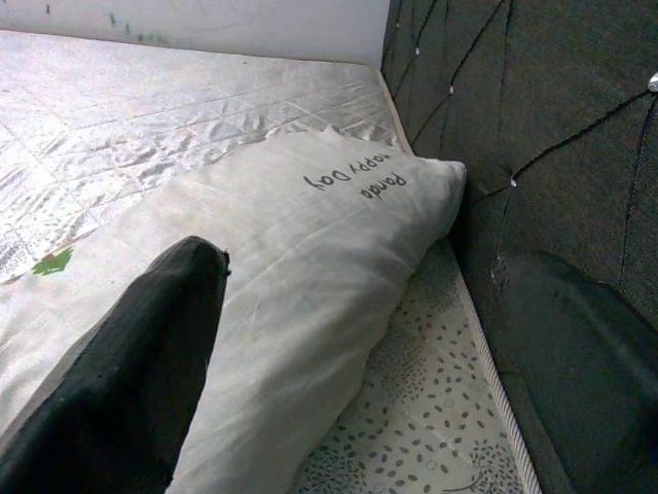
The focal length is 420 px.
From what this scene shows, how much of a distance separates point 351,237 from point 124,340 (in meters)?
0.362

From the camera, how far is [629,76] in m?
0.313

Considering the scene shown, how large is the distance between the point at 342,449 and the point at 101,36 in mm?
1353

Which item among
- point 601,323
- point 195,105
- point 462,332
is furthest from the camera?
point 195,105

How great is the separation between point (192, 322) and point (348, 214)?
0.365 metres

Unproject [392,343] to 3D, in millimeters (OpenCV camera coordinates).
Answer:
(74, 117, 500)

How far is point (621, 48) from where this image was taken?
323 millimetres

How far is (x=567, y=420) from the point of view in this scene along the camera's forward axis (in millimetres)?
77

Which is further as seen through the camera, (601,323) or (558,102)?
(558,102)

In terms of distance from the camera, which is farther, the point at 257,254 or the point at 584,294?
the point at 257,254

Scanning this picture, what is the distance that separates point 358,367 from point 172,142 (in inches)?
24.74

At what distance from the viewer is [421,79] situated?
83.4 centimetres

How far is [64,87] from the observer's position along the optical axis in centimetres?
95.6

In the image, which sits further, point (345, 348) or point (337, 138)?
point (337, 138)

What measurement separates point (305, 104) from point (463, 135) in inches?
19.83

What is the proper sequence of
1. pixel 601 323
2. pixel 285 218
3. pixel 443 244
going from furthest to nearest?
1. pixel 443 244
2. pixel 285 218
3. pixel 601 323

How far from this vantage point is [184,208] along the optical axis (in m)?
0.405

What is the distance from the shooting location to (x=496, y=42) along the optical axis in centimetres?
52.5

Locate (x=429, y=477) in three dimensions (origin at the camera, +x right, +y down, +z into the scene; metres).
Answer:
(0.092, 0.216, 0.391)

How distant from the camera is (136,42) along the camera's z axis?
1.241m

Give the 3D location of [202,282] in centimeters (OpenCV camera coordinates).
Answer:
(-2.5, 0.7, 8.0)

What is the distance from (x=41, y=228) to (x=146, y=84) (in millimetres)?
554

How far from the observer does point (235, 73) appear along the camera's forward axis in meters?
1.123
